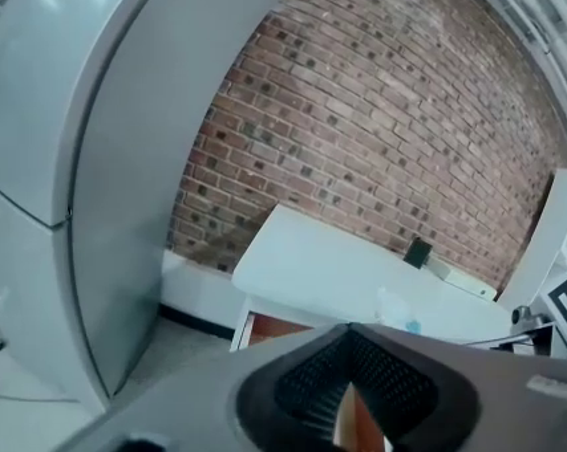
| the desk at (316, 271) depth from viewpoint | 41.5 centimetres |
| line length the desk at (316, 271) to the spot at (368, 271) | 21.3 centimetres |
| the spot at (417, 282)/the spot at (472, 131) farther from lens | the spot at (472, 131) |
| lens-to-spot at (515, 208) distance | 80.8 centimetres |
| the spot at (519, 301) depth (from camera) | 77.0 centimetres |
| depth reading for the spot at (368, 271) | 53.5 centimetres |
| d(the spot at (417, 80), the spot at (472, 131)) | 42.8 centimetres |
